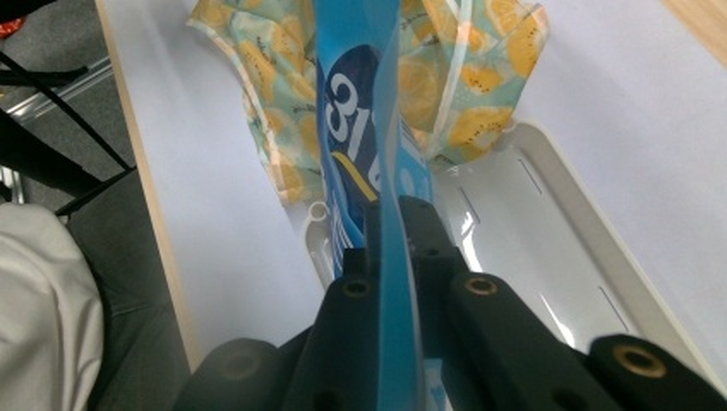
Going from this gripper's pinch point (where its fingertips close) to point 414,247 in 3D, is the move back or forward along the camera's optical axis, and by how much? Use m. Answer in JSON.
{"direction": "back", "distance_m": 0.026}

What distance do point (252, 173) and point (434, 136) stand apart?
0.628 feet

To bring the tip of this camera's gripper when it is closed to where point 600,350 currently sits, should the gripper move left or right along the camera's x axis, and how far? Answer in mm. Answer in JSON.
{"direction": "right", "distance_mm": 28}

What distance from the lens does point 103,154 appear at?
1.248 metres

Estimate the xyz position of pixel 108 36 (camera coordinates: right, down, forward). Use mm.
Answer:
(-307, -203, 446)

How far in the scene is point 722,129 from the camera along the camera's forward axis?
0.966 feet

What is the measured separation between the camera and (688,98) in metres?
0.305

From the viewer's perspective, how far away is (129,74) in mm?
422

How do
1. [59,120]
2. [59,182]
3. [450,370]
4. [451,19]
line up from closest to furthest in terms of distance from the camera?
[450,370] < [451,19] < [59,182] < [59,120]

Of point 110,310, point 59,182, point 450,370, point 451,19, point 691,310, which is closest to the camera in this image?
point 450,370

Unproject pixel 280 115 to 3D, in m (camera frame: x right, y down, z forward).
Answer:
(-0.060, -0.066, 0.273)

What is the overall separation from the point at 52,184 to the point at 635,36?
2.637 feet

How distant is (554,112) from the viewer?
32.2 centimetres

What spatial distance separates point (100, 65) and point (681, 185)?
5.433 feet

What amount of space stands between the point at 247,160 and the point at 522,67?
0.829ft

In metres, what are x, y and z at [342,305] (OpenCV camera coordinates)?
(-0.004, 0.019, 0.070)

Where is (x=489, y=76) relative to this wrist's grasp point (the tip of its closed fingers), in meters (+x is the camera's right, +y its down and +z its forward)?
(0.071, -0.088, 0.123)

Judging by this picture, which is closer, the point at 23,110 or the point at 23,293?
the point at 23,293

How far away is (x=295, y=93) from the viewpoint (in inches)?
9.70

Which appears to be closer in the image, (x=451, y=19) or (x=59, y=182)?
(x=451, y=19)

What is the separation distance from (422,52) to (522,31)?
0.062 m

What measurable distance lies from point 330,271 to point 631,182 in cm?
25.4

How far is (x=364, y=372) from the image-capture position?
55 millimetres

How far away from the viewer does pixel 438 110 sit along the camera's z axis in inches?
9.73

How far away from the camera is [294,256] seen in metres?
0.327

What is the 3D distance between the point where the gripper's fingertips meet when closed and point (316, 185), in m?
0.189

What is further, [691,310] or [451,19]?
[691,310]
